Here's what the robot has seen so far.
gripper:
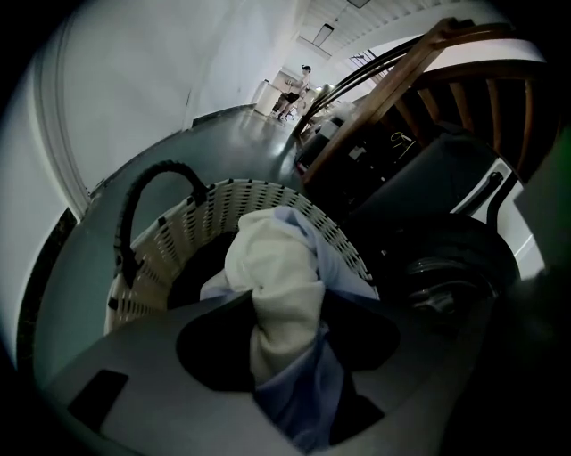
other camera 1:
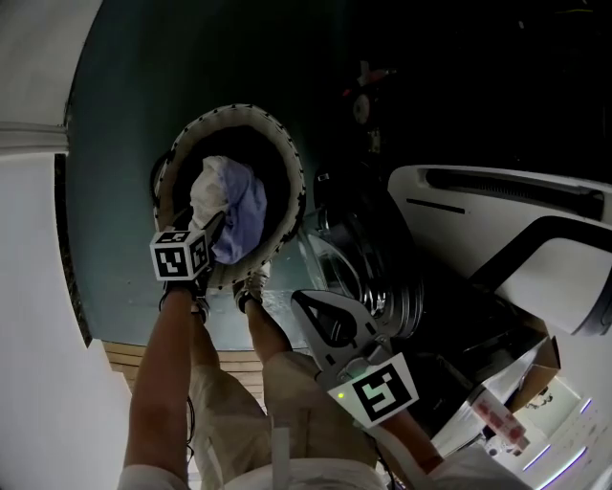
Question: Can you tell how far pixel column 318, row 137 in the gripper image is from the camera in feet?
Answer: 4.0 ft

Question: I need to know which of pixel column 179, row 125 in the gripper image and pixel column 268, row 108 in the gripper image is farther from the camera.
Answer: Pixel column 268, row 108 in the gripper image

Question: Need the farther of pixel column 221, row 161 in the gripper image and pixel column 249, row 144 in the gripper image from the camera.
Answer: Pixel column 249, row 144 in the gripper image

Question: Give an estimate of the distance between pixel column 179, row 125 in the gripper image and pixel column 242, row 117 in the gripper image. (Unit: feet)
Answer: 4.6 ft

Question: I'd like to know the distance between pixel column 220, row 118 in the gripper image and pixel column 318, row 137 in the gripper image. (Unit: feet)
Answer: 4.0 ft

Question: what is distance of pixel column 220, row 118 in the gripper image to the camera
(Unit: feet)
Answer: 4.2 ft

